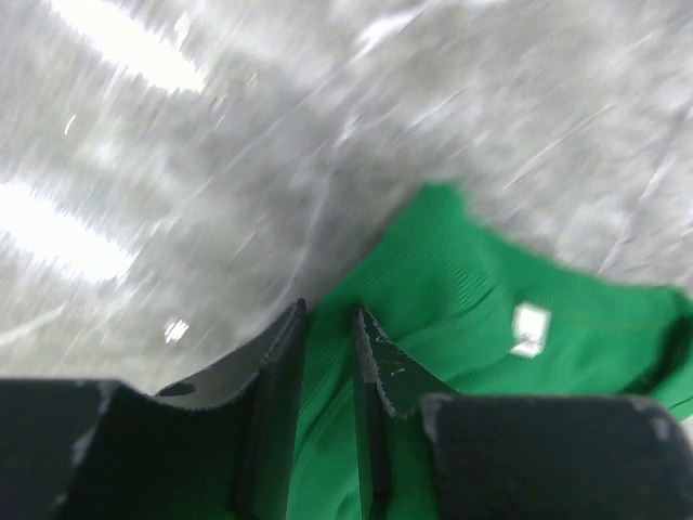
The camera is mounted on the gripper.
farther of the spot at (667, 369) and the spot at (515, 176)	The spot at (667, 369).
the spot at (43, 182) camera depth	120 millimeters.
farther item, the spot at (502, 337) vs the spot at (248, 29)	The spot at (502, 337).
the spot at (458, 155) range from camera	151 millimeters.
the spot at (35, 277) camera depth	127 millimeters.
